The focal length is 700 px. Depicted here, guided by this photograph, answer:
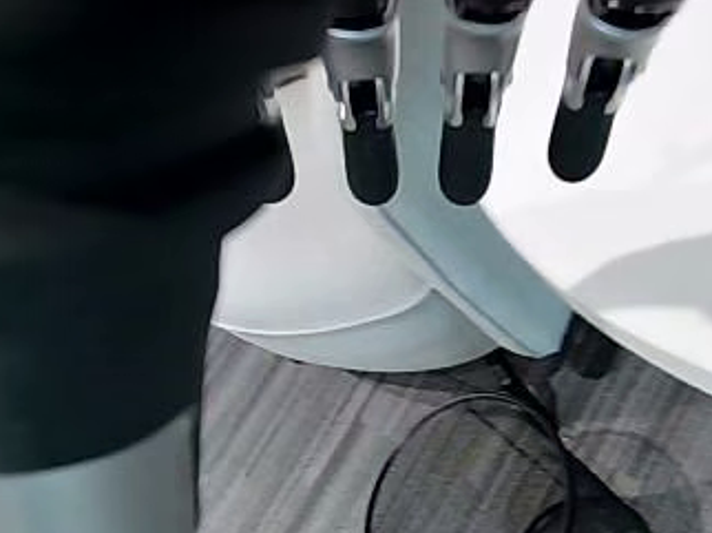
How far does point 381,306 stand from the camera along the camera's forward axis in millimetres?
716

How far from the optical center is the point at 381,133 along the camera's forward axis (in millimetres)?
154

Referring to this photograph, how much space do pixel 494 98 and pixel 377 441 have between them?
0.93m

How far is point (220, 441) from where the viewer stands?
1.28 m

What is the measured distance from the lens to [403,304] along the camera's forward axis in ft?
2.33

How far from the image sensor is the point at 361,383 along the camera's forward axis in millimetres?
1126

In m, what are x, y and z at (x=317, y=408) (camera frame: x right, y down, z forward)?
(-0.063, 0.239, 1.161)

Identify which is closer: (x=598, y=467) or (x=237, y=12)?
(x=237, y=12)

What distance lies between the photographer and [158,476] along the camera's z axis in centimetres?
7.2

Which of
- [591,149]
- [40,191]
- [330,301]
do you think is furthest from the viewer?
[330,301]

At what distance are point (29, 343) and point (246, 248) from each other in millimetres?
740

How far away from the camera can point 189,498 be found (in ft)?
0.26

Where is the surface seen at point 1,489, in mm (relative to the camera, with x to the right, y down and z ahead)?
(-34, 21, 64)

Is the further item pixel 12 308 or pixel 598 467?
pixel 598 467

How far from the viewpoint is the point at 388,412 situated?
3.441 feet

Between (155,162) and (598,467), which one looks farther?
(598,467)

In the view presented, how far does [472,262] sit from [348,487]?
0.49 meters

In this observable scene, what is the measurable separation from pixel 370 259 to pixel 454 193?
1.721 feet

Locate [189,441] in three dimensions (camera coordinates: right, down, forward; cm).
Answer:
(-1.9, 2.0, 7.7)

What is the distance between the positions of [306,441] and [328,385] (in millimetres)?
102

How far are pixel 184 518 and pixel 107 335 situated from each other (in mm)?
28

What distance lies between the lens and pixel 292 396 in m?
1.22

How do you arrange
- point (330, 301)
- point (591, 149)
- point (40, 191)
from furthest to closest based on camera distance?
point (330, 301) → point (591, 149) → point (40, 191)
